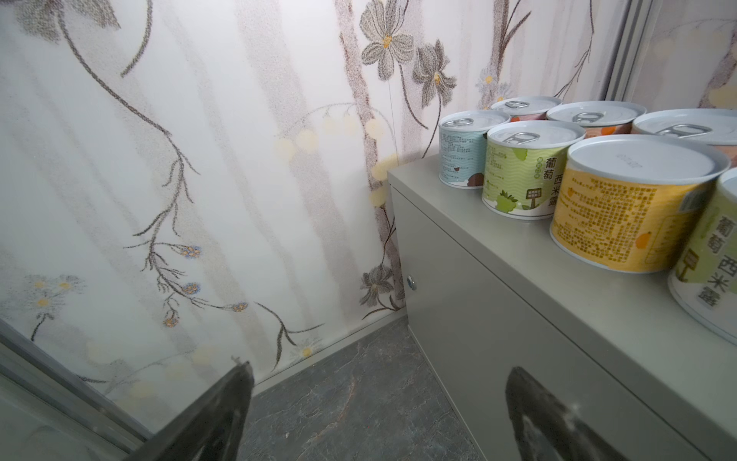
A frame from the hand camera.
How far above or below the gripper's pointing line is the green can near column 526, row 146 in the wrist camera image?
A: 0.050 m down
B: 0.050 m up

B

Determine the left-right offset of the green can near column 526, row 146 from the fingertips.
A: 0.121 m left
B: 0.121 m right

B

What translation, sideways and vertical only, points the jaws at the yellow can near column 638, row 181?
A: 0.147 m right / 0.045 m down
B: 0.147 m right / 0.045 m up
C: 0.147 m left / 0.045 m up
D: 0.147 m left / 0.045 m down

B

